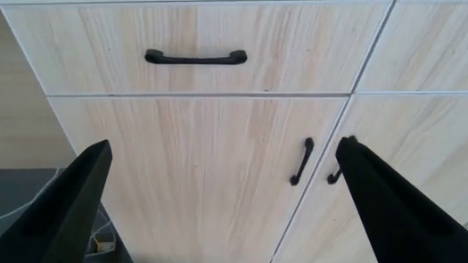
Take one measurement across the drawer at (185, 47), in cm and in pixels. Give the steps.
Physical size ≈ 38.2 cm
Edge pixels: (24, 49), (369, 46)
Apparent size = sqrt((369 - 24)^2 + (49 - 46)^2) = 345 px
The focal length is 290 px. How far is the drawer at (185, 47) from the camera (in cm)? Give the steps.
Depth = focal length * physical size / apparent size = 290 * 38.2 / 345 = 32.1 cm
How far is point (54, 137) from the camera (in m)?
1.210
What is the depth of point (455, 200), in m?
0.682
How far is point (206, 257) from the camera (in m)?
0.942
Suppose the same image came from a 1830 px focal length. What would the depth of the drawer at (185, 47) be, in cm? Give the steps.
Depth = focal length * physical size / apparent size = 1830 * 38.2 / 345 = 202.6 cm
